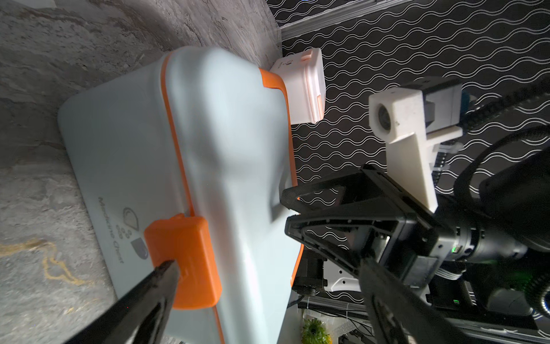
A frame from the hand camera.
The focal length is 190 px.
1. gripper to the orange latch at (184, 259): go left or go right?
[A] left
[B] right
[A] left
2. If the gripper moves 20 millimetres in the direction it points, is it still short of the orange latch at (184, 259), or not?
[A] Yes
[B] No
[B] No
